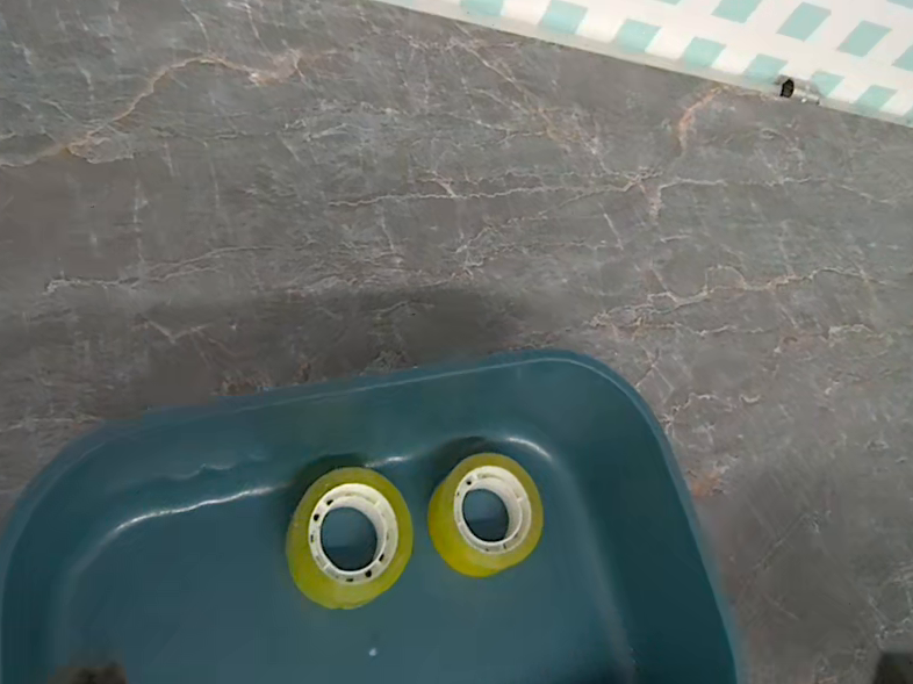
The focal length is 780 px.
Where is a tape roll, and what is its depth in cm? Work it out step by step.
Position in the image: (350, 490)
Edges: (287, 538), (412, 538)
Apparent size = 412 − 287 = 125 px
Actual size ≈ 4.9 cm
Distance from the camera = focal length × actual size ÷ apparent size = 780 × 4.9 ÷ 125 = 30.6 cm
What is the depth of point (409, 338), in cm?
37.8
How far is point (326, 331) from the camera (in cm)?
36.3
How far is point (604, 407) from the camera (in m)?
0.340
